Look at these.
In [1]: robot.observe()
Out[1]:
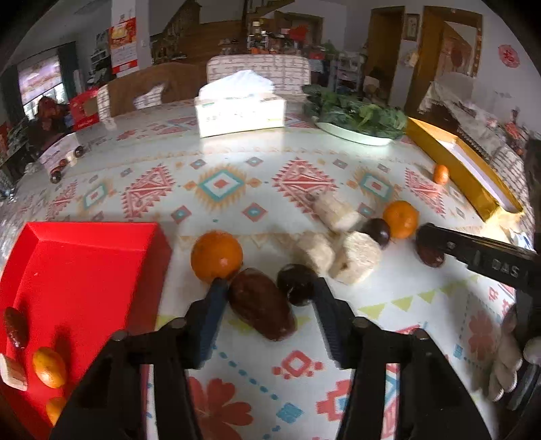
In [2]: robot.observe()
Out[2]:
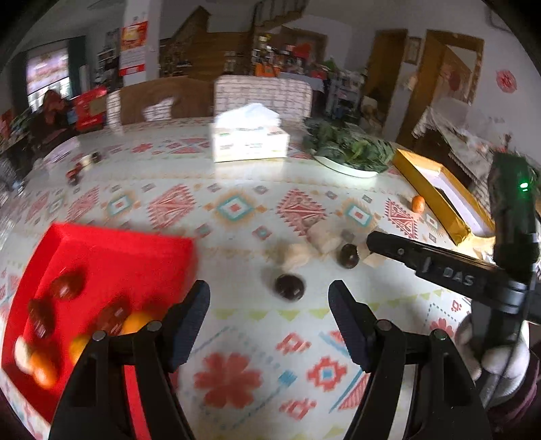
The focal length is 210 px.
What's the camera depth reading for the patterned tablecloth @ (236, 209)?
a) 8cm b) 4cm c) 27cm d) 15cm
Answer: c
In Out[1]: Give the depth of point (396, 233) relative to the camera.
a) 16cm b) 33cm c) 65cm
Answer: a
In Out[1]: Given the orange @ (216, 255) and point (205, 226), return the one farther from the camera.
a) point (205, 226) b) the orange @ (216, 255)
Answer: a
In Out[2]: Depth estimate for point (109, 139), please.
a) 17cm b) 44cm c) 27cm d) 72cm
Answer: b
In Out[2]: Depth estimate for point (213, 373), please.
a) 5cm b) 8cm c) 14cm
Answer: c
